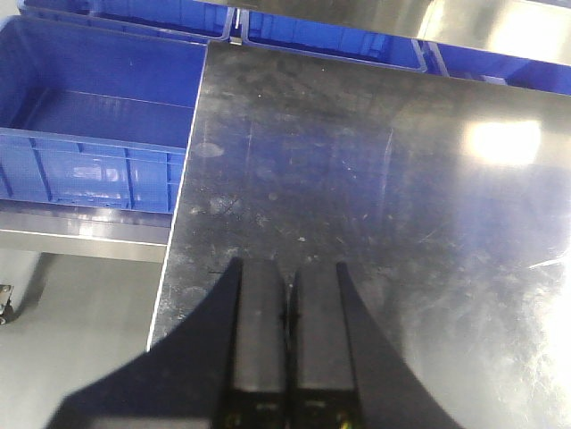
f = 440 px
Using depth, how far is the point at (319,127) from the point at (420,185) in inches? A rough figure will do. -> 4 in
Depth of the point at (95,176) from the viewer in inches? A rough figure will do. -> 27 in
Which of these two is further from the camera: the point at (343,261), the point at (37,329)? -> The point at (37,329)
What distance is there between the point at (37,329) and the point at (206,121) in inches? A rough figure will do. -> 32 in
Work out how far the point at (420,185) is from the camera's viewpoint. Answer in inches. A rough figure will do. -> 14 in
